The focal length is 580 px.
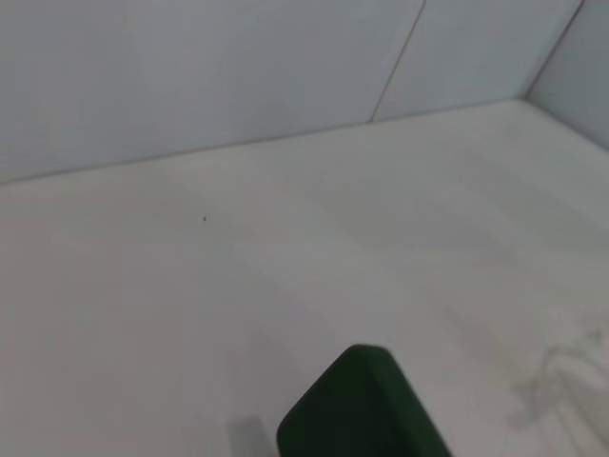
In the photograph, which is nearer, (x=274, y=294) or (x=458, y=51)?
(x=274, y=294)

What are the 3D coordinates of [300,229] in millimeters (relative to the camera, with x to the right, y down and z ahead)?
(2, -1, 411)

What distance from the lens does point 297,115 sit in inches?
19.55

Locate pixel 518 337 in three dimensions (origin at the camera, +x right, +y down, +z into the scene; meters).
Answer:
(0.150, 0.072, 0.397)

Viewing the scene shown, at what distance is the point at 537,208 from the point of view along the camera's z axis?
56.5 cm

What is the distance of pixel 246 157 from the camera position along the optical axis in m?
0.463

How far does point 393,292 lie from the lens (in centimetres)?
39.0

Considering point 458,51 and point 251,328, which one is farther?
point 458,51

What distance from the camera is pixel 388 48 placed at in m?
0.516

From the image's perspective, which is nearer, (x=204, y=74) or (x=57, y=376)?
(x=57, y=376)

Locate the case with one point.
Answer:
(366, 405)

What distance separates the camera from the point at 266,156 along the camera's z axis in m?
0.475

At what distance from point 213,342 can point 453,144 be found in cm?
40.5

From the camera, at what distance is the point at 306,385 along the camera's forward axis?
0.306 metres

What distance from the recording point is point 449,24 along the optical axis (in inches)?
21.85

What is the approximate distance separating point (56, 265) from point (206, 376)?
0.337 ft

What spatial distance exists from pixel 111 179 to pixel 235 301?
0.125m

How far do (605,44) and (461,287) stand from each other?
473mm
